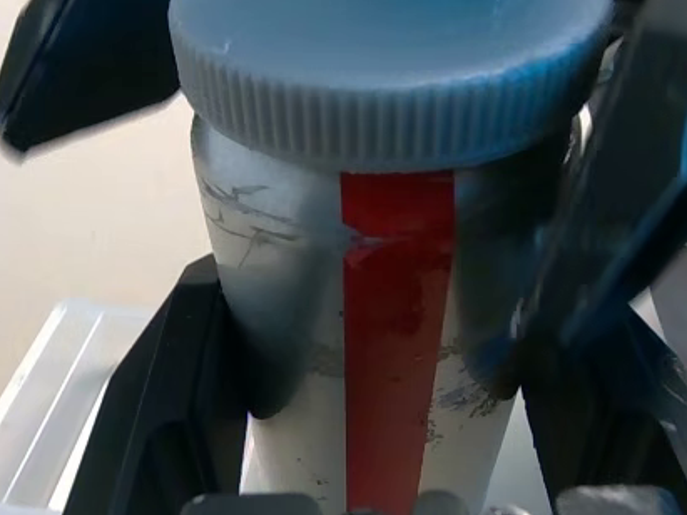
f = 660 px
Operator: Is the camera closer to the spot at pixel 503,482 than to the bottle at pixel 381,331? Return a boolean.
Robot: False
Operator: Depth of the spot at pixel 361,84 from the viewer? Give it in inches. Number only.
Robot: 2.7
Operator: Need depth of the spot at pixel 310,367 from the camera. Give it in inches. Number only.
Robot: 3.9
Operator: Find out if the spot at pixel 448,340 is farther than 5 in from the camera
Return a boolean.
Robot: False
